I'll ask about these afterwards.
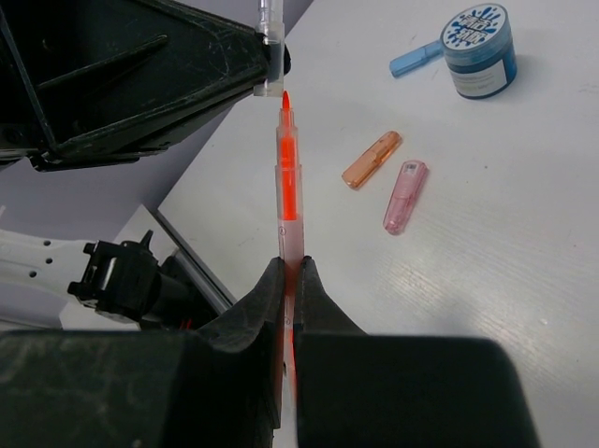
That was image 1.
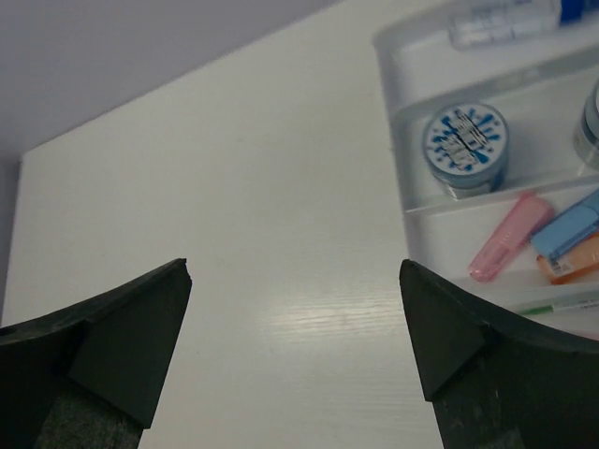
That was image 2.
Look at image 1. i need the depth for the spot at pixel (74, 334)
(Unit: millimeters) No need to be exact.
35 millimeters.
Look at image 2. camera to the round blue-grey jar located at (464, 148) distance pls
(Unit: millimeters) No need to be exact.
280 millimeters.
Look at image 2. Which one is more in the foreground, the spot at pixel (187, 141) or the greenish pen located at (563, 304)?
The greenish pen located at (563, 304).
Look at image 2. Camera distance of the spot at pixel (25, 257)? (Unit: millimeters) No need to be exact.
682 millimeters.
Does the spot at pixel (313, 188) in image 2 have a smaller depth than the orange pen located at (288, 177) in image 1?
No.
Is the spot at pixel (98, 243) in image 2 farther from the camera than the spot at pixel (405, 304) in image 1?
Yes.
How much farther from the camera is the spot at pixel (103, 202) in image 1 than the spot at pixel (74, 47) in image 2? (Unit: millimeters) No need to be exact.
181 millimeters.
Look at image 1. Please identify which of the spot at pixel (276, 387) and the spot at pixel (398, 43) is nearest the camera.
The spot at pixel (276, 387).
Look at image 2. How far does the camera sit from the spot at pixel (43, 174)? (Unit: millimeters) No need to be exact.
705 millimeters.
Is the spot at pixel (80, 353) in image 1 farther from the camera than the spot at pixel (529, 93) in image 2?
No.
